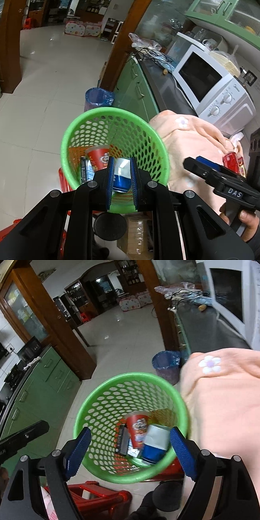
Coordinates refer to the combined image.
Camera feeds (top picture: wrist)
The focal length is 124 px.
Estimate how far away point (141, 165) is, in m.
0.384
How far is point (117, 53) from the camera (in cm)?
85.5
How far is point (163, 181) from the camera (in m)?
0.264
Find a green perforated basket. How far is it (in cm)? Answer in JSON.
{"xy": [101, 111], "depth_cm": 31.9}
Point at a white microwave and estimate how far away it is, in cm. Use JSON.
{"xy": [211, 86], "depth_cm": 38.2}
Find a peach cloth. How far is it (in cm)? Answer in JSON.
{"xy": [191, 140], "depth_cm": 33.7}
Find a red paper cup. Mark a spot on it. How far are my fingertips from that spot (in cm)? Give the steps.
Where the fingertips would meet: at (122, 161), depth ≈ 13.1 cm
Red paper cup: at (99, 158), depth ≈ 37.7 cm
Ahead = object depth − fingertip depth = 37.7 − 13.1 = 24.6 cm
Right of the fingertips ≈ -7.3 cm
Down from the fingertips ≈ 5.5 cm
Straight-line distance = √(ahead² + right² + down²) = √(24.6² + (-7.3)² + 5.5²) = 26.2 cm
